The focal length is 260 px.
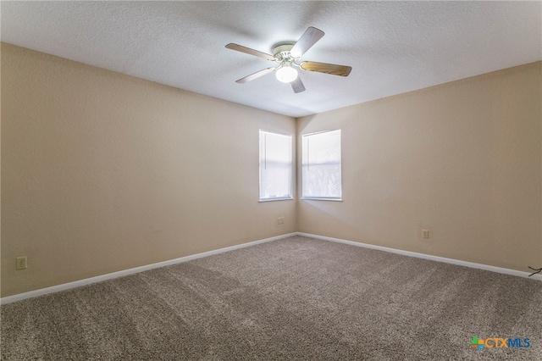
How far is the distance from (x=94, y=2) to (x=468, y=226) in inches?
171

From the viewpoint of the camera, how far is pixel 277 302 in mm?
2262

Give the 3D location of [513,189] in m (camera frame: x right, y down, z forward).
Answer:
(2.73, 0.10, 2.88)

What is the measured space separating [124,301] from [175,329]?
767mm

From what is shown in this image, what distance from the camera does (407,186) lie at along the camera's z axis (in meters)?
3.69

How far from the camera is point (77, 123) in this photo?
2.68 meters

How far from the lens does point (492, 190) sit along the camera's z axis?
301 centimetres

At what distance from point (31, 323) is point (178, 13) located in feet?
8.55

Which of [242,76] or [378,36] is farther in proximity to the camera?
[242,76]

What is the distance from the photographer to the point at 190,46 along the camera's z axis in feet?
7.82

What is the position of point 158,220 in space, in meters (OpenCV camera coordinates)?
(-1.43, 0.51, 3.25)

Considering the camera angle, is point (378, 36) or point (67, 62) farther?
point (67, 62)

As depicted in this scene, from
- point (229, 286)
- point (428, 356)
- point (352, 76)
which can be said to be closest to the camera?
point (428, 356)

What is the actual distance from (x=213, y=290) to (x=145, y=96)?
2.43 metres

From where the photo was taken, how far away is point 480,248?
308cm

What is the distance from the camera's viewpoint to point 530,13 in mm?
1925

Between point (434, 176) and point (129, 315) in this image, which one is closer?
point (129, 315)

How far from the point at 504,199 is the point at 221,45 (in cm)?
351

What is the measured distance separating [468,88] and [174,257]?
431 cm

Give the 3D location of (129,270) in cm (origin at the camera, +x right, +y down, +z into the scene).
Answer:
(-165, 105, 299)

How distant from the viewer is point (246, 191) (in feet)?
13.9

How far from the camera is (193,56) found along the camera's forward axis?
2584 mm

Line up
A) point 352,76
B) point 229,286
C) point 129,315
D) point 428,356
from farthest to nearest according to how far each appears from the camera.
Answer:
point 352,76, point 229,286, point 129,315, point 428,356
